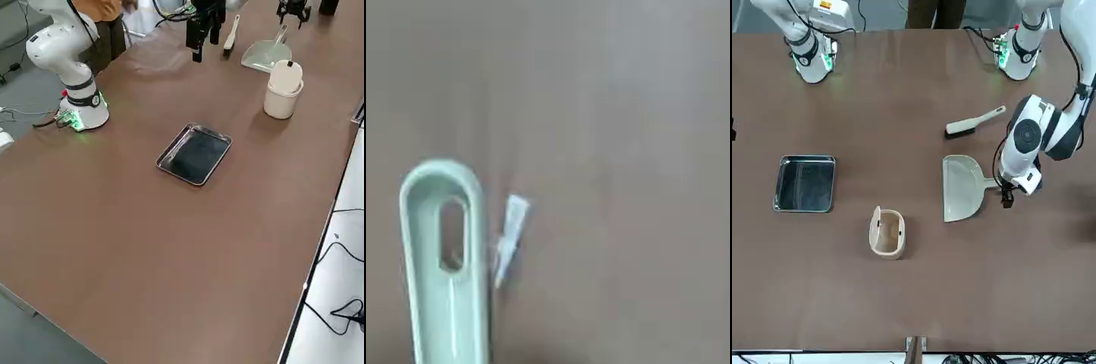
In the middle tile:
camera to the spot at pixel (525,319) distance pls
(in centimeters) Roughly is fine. 28 cm
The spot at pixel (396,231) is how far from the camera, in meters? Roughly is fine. 0.29 m
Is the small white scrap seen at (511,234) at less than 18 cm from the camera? no
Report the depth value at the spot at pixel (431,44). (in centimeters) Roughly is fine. 29 cm
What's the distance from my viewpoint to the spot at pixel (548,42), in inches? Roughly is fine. 11 in
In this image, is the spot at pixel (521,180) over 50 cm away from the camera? no
